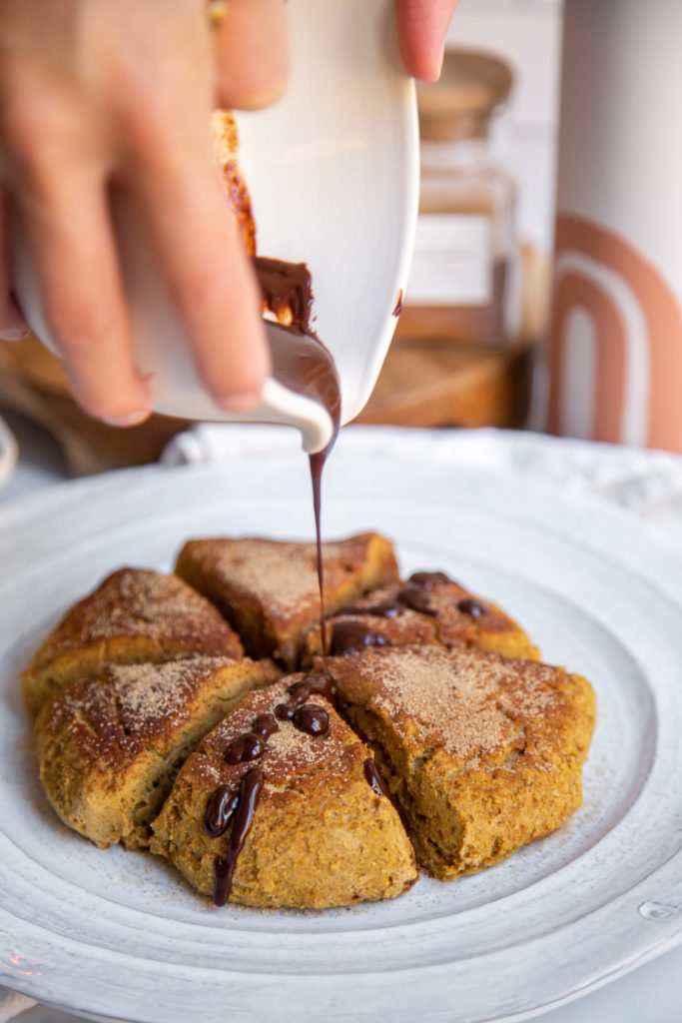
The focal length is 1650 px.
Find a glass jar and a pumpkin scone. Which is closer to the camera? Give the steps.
Glass jar: at (463, 212), depth: about 68.6 cm
Pumpkin scone: at (470, 746), depth: about 44.0 cm
Comparison: 44.0 < 68.6
Closer: pumpkin scone
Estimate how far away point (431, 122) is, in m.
0.684
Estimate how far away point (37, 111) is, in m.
0.323
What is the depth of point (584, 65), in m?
0.638
